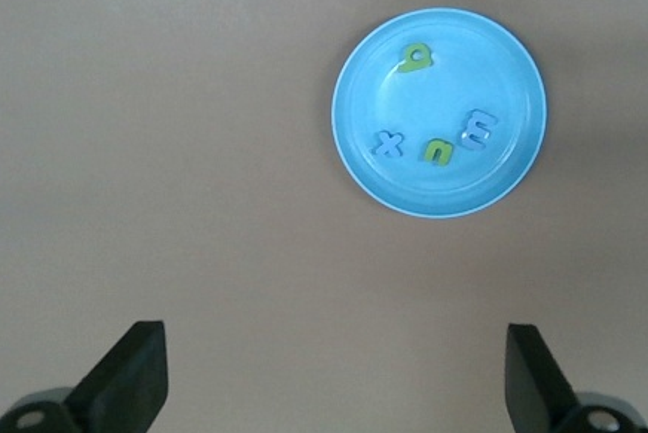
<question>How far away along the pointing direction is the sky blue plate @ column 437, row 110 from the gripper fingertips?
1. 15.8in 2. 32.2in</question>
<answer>1.</answer>
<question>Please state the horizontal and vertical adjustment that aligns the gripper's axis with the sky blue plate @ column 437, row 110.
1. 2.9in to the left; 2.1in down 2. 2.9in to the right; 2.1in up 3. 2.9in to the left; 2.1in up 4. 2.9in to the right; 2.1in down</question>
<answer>2.</answer>
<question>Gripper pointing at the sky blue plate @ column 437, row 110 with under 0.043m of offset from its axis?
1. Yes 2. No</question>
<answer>2.</answer>
